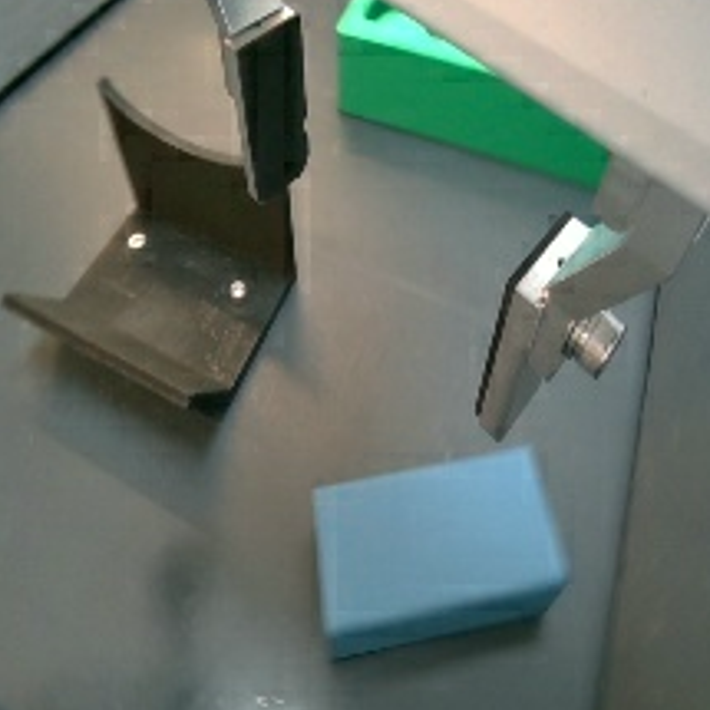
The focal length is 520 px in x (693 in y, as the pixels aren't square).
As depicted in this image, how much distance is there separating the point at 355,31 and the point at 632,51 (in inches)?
13.48

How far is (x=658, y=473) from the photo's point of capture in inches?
9.72

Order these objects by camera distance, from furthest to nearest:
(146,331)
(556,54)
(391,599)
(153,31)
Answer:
1. (153,31)
2. (146,331)
3. (391,599)
4. (556,54)

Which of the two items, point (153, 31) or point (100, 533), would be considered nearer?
point (100, 533)

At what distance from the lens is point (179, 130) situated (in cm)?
39.8

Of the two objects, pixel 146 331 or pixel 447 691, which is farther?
pixel 146 331

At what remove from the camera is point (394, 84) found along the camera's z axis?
1.243ft

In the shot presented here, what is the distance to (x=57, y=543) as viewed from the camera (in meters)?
0.247

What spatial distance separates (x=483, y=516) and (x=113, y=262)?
0.822ft

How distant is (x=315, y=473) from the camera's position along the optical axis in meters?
0.265

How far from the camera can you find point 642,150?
67 millimetres

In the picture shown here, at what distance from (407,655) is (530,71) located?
199mm

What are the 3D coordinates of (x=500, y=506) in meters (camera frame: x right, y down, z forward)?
(0.063, 0.050, 0.223)

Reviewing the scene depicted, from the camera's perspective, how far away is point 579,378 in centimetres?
29.3

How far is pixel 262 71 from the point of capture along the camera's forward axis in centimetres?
14.2

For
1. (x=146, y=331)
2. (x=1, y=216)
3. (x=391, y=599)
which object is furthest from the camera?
(x=1, y=216)

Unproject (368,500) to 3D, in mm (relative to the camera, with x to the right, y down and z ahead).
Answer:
(6, 48, 225)

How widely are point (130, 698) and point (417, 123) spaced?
13.01 inches

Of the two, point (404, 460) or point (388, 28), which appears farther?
point (388, 28)

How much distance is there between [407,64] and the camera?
0.367m

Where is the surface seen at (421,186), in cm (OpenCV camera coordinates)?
(4.7, -9.0, 36.9)

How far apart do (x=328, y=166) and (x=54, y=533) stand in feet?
0.815

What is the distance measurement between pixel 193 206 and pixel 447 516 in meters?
0.210
